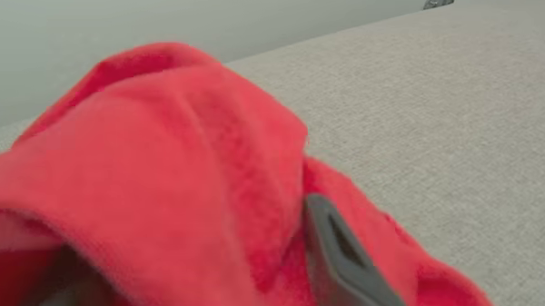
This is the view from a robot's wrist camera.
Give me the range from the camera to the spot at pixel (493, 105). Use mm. Looks like 363 mm.
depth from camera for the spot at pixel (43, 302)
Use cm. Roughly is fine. I'd estimate 7 cm.
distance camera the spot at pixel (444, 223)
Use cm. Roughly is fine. It's roughly 25 cm from the lens.
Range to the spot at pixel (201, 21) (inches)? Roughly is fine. It's roughly 28 in from the lens.
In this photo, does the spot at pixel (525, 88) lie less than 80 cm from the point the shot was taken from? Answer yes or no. Yes
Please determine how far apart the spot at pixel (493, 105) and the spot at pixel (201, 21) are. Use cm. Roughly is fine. Roughly 48 cm in a straight line.
